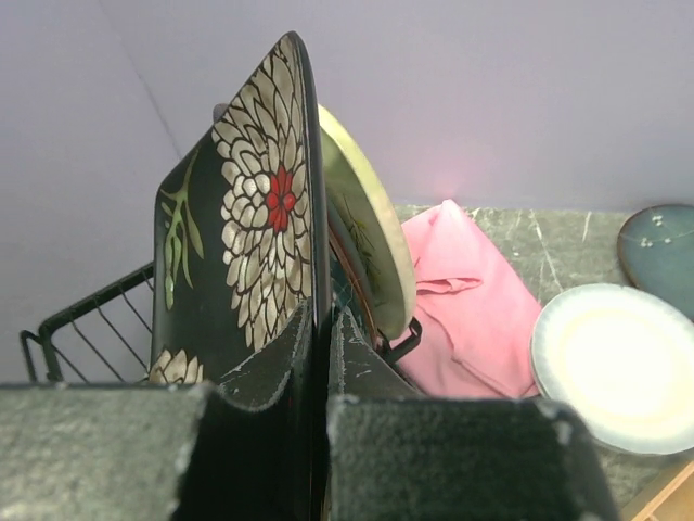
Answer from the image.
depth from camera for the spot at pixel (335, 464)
About 1.2 in
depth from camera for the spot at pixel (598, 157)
About 24.1 in
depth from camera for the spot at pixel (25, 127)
About 16.6 in
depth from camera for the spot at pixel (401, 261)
About 9.9 in
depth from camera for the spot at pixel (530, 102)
About 21.9 in
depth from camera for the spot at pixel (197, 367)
About 9.2 in
